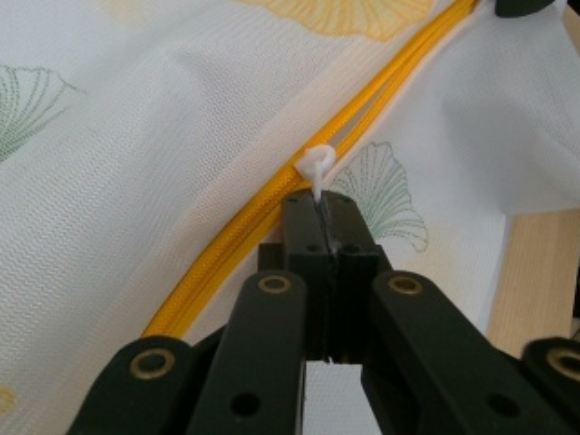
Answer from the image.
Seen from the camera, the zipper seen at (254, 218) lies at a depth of 4.4 inches.
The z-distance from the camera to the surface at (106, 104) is 4.5 inches.
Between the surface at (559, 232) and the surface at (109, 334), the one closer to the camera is the surface at (109, 334).
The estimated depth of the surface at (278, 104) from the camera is 4.8 inches.
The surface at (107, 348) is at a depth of 3.5 inches.
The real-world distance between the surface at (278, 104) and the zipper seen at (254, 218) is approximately 1.5 inches.
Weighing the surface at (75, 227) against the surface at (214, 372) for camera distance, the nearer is the surface at (214, 372).
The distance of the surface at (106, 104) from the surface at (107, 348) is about 2.7 inches.
